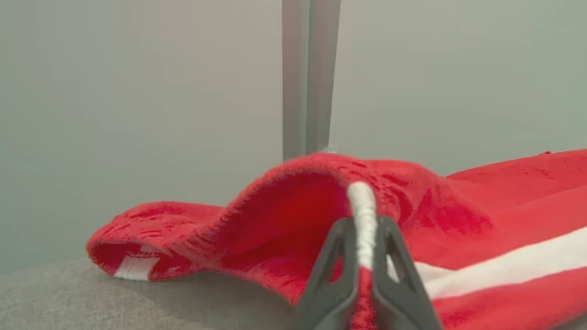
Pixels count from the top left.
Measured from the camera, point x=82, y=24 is 396 mm away.
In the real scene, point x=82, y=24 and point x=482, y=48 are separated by 464 mm, point to point.
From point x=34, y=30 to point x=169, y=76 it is 115 mm.
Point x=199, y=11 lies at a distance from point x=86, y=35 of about 101 mm.
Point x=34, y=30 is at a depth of 385 mm.
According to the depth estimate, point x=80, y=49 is 408 mm from the camera.
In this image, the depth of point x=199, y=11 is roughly 426 mm.
